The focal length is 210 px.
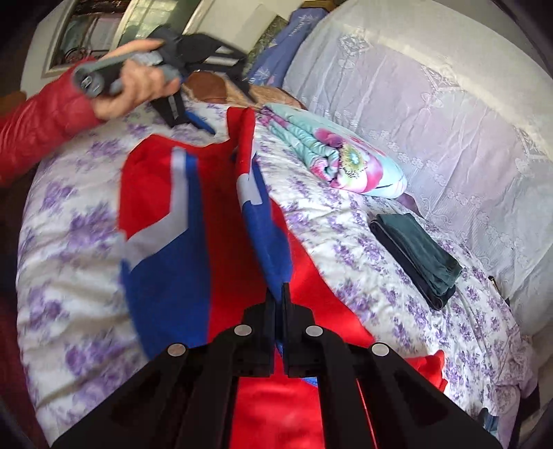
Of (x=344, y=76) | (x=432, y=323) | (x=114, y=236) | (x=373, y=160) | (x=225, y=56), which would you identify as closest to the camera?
(x=114, y=236)

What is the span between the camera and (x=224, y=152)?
27.9cm

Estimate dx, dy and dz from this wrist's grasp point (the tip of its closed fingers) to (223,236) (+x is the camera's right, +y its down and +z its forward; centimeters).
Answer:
(-5.6, -3.6, 8.5)

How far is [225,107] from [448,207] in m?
0.831

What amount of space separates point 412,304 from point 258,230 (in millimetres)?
345

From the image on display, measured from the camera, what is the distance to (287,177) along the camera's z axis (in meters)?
0.397

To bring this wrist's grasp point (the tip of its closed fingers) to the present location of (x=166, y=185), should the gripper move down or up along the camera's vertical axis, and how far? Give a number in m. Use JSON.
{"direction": "up", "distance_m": 0.093}

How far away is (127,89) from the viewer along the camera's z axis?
0.133 m

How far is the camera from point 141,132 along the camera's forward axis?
288mm

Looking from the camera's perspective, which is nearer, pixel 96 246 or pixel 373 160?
pixel 96 246

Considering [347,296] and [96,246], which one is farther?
[347,296]

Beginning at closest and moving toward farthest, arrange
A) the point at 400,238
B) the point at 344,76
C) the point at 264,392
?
the point at 264,392 → the point at 400,238 → the point at 344,76

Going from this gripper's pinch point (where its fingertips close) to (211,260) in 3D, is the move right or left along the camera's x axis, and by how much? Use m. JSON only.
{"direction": "left", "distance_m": 0.063}

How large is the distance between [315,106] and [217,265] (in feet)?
3.381

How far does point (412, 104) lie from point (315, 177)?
1.928ft

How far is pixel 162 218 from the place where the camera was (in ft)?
0.629

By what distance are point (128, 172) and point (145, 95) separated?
0.092m

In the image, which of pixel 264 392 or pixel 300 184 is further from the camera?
pixel 300 184

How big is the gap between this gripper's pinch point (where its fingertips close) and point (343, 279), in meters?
0.184

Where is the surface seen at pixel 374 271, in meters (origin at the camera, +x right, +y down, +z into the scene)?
(0.170, 0.062, 0.343)

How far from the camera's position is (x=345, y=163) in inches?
17.86

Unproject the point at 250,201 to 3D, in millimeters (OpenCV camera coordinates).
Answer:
(-18, -22, 136)

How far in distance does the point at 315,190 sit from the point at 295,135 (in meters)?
0.242

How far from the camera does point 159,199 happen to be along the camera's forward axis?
201 mm

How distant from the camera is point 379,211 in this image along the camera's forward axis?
58.4 cm

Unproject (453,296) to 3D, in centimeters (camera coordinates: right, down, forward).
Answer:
(49.4, 16.9, 42.9)

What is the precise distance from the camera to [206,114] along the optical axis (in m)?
0.478
